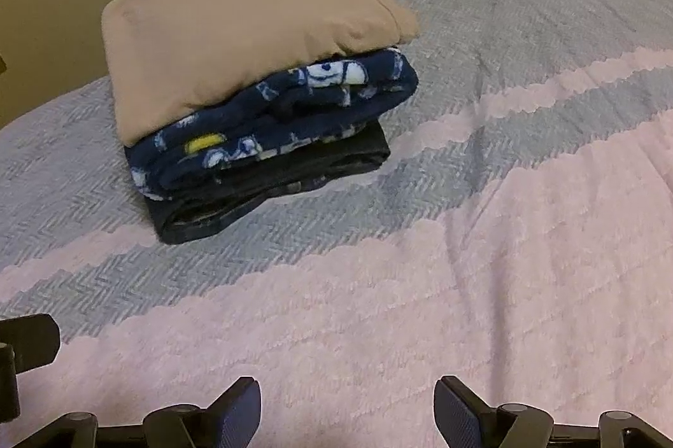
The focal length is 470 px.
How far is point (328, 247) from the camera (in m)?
0.430
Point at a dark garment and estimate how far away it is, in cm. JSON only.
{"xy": [232, 191], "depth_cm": 41.6}
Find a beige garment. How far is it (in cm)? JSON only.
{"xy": [200, 30], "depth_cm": 37.4}
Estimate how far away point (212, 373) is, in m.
0.384
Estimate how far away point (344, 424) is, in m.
0.366
